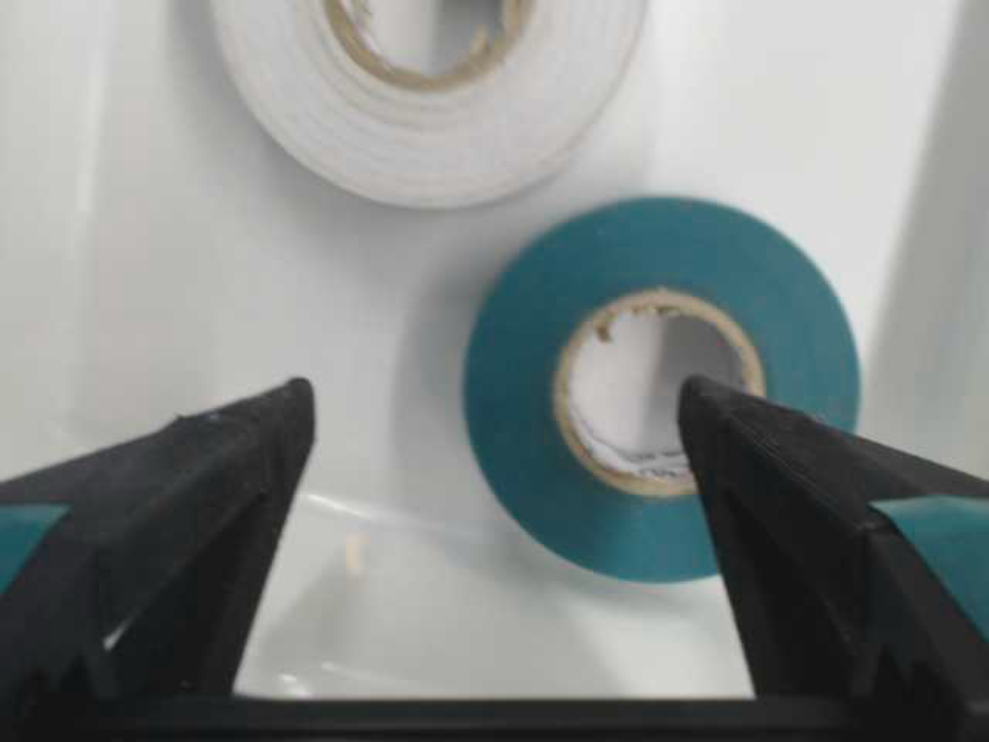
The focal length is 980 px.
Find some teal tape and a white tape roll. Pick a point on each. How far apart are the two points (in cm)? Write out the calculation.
Teal tape: pixel (699, 248), depth ~ 17.0 cm
White tape roll: pixel (469, 135), depth ~ 16.9 cm
Offset across the image ~ 4.4 cm
Depth offset = 17.0 - 16.9 = 0.1 cm
Distance = sqrt(offset across the image**2 + depth offset**2) = sqrt(4.4**2 + 0.1**2) = 4.4 cm
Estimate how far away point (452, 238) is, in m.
0.19
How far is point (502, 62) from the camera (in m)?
0.17
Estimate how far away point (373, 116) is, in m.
0.17
